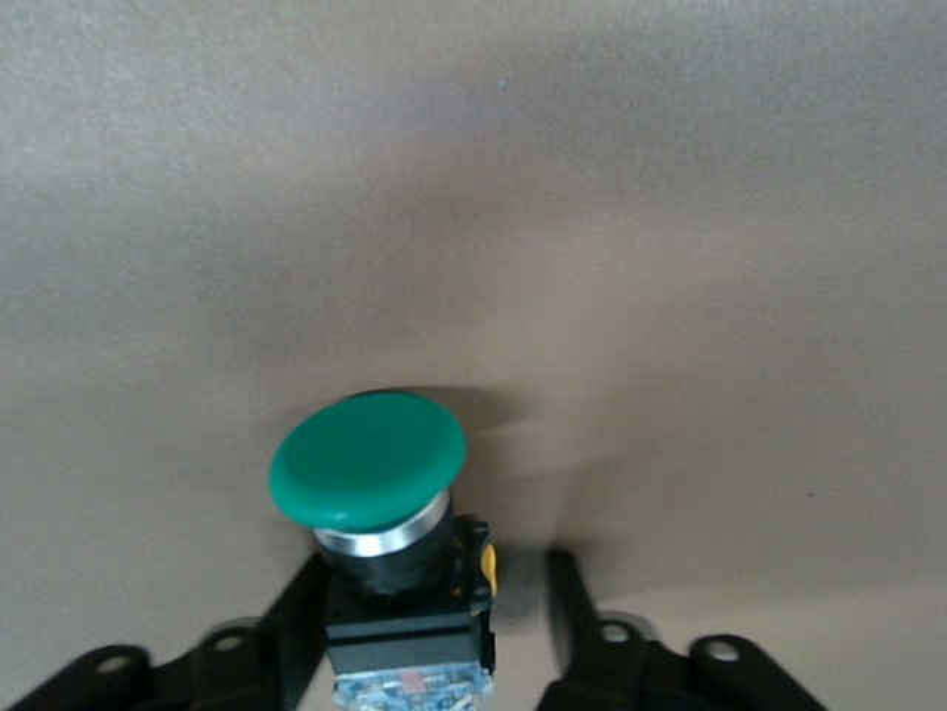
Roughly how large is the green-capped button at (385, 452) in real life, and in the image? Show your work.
Actual span ≈ 3.8 cm
Edge pixels: (279, 506), (455, 418)
Span in the image = √((455 − 279)² + (506 − 418)²) = 197 px
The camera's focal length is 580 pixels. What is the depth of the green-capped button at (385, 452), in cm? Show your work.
Depth = focal length × actual span / span in the image = 580 × 3.8 / 197 = 11.2 cm
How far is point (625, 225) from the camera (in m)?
0.114
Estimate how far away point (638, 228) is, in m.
0.114
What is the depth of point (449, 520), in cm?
12.1
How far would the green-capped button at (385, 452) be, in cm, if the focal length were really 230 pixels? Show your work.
Depth = focal length × actual span / span in the image = 230 × 3.8 / 197 = 4.4 cm
